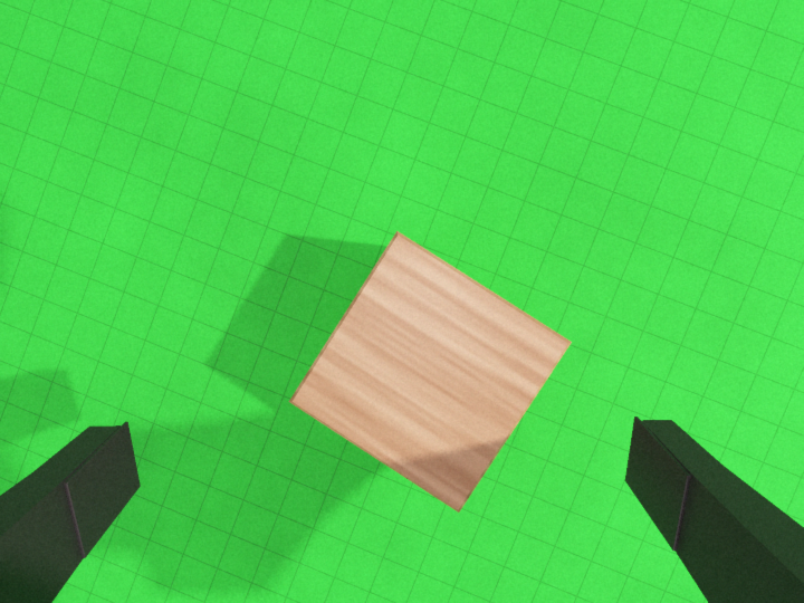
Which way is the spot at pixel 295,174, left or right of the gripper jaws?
Left

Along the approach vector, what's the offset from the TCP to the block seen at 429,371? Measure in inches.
Approximately 0.4 inches

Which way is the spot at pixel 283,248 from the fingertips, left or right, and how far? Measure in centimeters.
Left 3.2 centimeters

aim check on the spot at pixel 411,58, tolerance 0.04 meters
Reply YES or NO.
NO

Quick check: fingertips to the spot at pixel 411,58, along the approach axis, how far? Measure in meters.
Approximately 0.077 meters

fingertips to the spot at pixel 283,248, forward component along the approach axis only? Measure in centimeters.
Approximately 6.3 centimeters

